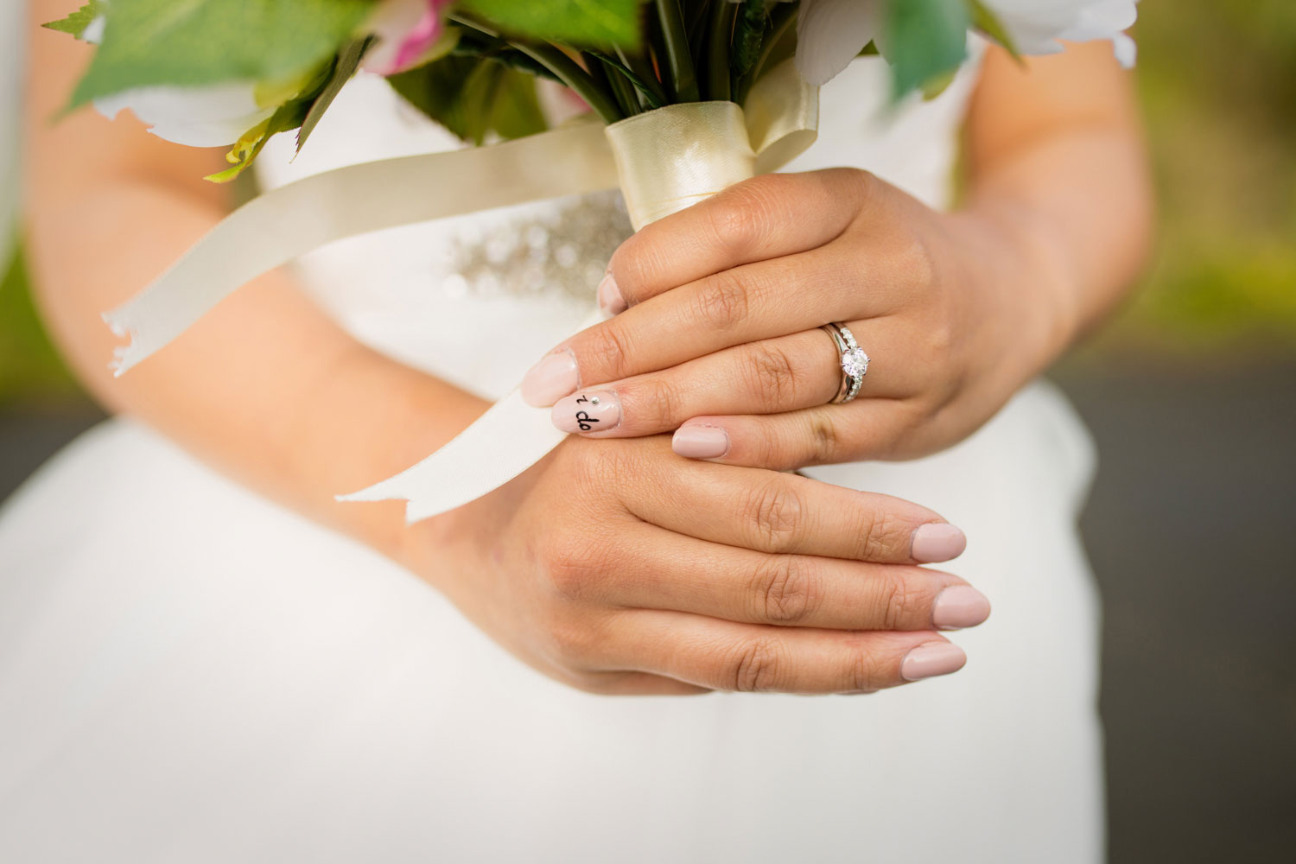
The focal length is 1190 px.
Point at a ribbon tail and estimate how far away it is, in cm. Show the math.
Pixel: (349, 217)
Opposite edges: (104, 314), (601, 131)
Size in the image = √((601 − 104)² + (314 − 131)²) = 530 px
Physical size ≈ 15.9 cm
Depth = focal length × physical size / size in the image = 1190 × 15.9 / 530 = 35.7 cm
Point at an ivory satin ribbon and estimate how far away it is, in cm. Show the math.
Pixel: (466, 186)
Opposite edges: (119, 372), (814, 118)
Size in the image = √((814 − 119)² + (372 − 118)²) = 740 px
Physical size ≈ 21.4 cm
Depth = focal length × physical size / size in the image = 1190 × 21.4 / 740 = 34.4 cm
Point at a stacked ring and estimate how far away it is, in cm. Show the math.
Pixel: (848, 362)
Opposite edges: (842, 324), (852, 398)
Size in the image = √((852 − 842)² + (398 − 324)²) = 75 px
Physical size ≈ 2.2 cm
Depth = focal length × physical size / size in the image = 1190 × 2.2 / 75 = 34.9 cm
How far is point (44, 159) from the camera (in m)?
0.536
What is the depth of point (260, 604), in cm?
49.9
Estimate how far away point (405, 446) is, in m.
0.420
